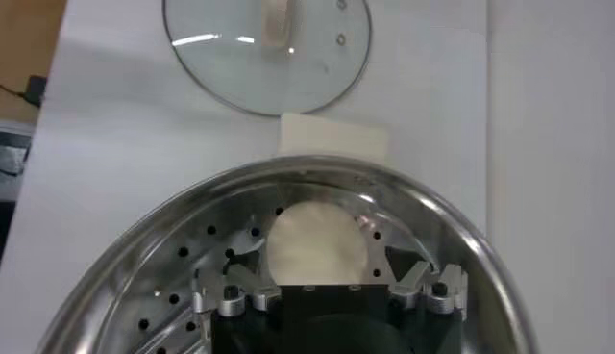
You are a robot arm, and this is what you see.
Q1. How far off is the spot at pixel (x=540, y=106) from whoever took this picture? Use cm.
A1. The spot at pixel (x=540, y=106) sits about 49.0 cm away.

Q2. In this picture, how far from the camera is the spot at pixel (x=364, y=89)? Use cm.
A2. That's 44.0 cm.

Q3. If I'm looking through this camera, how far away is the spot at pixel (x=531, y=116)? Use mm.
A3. Looks like 484 mm.

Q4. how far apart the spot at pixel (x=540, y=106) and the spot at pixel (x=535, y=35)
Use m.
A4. I get 0.120 m.

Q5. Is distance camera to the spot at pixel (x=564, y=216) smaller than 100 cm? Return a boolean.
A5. True

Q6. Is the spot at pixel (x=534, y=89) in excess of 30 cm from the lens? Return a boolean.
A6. True

